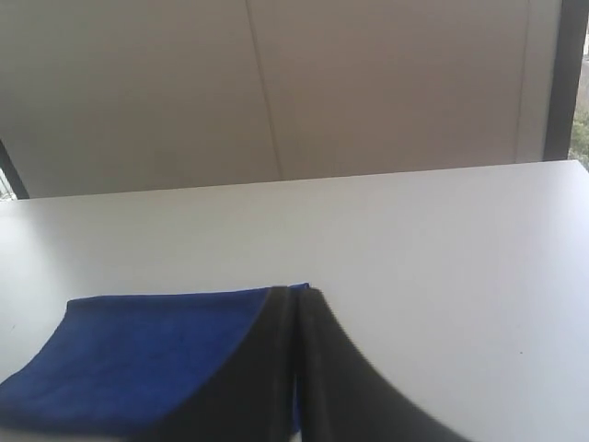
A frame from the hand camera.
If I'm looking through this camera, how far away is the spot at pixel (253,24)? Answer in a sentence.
From the lens, the spot at pixel (253,24) is about 763 mm away.
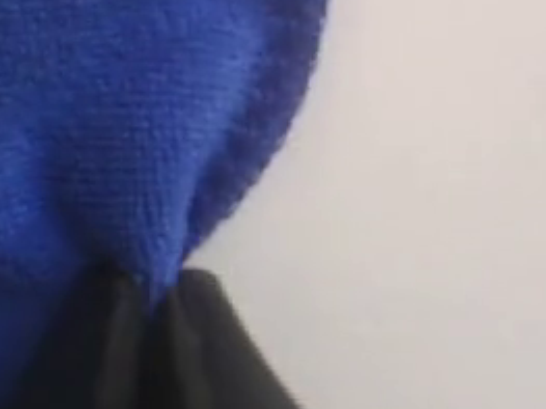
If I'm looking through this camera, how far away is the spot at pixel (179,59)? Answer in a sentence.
From the lens, the spot at pixel (179,59) is about 113 mm away.
